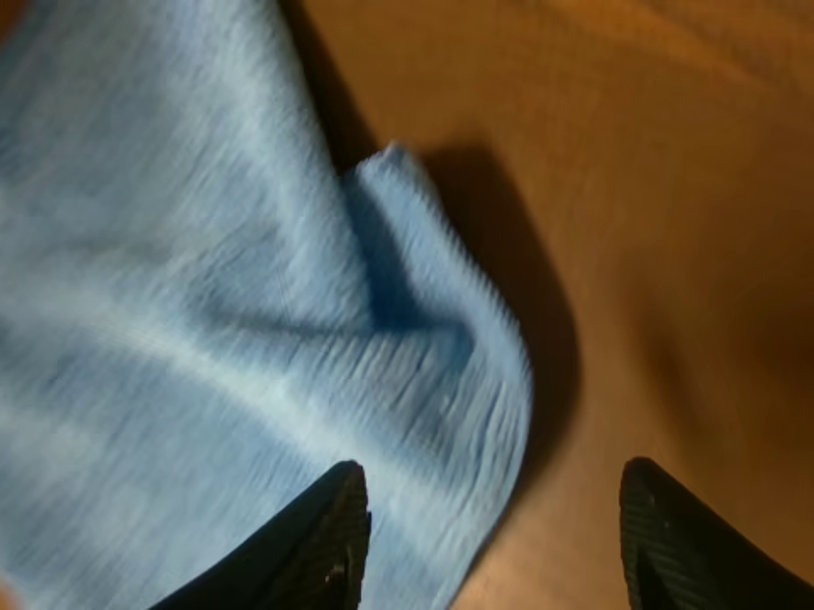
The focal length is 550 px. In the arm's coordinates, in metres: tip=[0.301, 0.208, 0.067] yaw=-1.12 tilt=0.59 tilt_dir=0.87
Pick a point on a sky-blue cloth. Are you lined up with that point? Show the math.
Sky-blue cloth: at (233, 324)
Where the gripper would land: (555, 440)
Error right in the picture ≈ -0.120 m
Error up in the picture ≈ 0.037 m
Picture right, in the arm's axes = (cos(yaw), sin(yaw)) = (cos(-1.12), sin(-1.12)) = (0.436, -0.900)
Picture up, in the arm's axes = (-sin(yaw), cos(yaw)) = (0.900, 0.436)
Move = error right × picture right + error up × picture up = -0.120 × (0.436, -0.900) + 0.037 × (0.900, 0.436) = (-0.019, 0.124) m
Goal = tip + move = (0.301, 0.208) + (-0.019, 0.124) = (0.282, 0.332) m
Distance to move = √((-0.019)² + 0.124²) = 0.125 m
Lined up (within 0.02 m)? 0.125 ≥ 0.02, so no
